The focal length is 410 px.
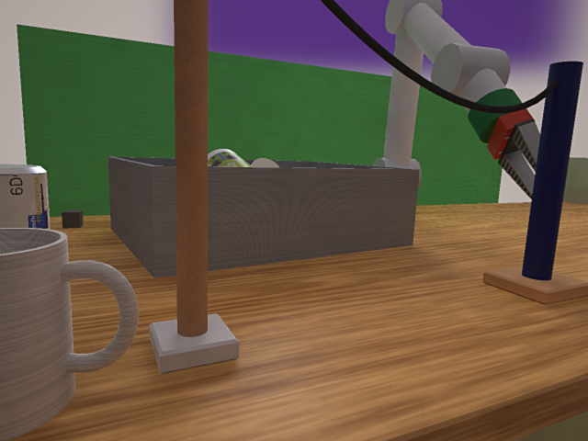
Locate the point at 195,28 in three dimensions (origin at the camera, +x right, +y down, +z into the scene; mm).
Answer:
(-59, -115, 246)

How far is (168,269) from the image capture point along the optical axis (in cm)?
45.1

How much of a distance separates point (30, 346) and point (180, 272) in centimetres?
9.4

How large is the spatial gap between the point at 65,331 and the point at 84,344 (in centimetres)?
8.3

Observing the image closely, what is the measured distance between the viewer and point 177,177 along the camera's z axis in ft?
0.86

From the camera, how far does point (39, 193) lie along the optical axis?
30.8 cm

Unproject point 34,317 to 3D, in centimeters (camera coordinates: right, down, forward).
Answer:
(-12.5, 4.7, 19.9)

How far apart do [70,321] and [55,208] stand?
911 millimetres

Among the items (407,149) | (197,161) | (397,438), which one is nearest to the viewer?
(397,438)

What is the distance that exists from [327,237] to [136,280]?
25.0 cm

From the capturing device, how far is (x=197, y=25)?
0.809ft

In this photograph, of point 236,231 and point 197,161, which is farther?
point 236,231

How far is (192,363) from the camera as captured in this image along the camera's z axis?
0.868 ft

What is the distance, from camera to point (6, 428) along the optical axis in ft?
0.64

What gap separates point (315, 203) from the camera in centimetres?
54.1

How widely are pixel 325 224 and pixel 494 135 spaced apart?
0.27m

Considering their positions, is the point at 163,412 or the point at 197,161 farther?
the point at 197,161

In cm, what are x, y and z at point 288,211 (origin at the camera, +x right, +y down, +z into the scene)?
(-0.6, -1.1, 52.1)

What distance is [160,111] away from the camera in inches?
42.33

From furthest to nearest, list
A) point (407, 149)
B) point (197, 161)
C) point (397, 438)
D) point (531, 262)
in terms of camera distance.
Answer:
1. point (407, 149)
2. point (531, 262)
3. point (197, 161)
4. point (397, 438)

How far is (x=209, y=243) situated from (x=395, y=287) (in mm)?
214

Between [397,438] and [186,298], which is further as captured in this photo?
[186,298]

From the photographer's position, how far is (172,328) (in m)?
0.29
